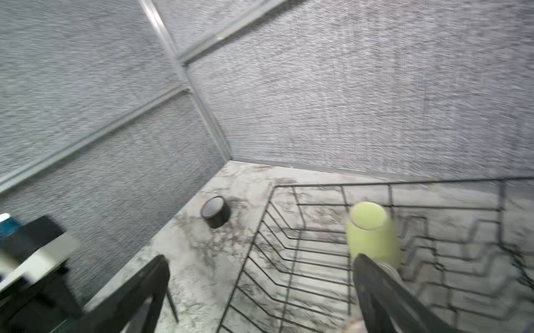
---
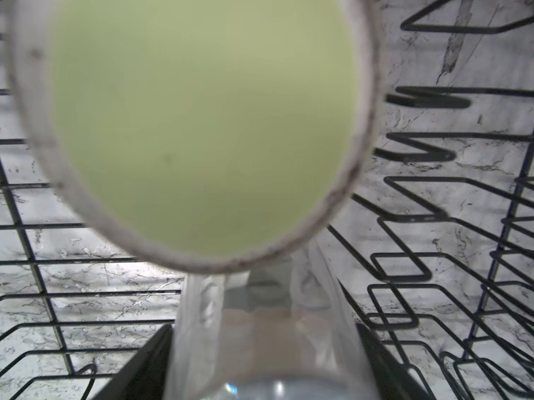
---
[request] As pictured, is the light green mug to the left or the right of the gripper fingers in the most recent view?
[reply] left
